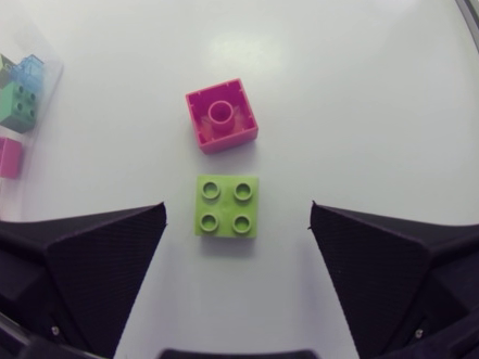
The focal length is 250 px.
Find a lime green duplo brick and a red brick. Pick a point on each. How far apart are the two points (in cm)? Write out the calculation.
Lime green duplo brick: at (227, 205), depth ≈ 12.0 cm
Red brick: at (222, 115), depth ≈ 13.5 cm
Difference across the image ≈ 4.7 cm
Depth difference = 13.5 - 12.0 = 1.5 cm
Distance = sqrt(difference across the image^2 + depth difference^2) = sqrt(4.7^2 + 1.5^2) = 4.9 cm
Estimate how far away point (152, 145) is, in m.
0.149
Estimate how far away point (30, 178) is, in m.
0.146
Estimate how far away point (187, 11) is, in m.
0.175
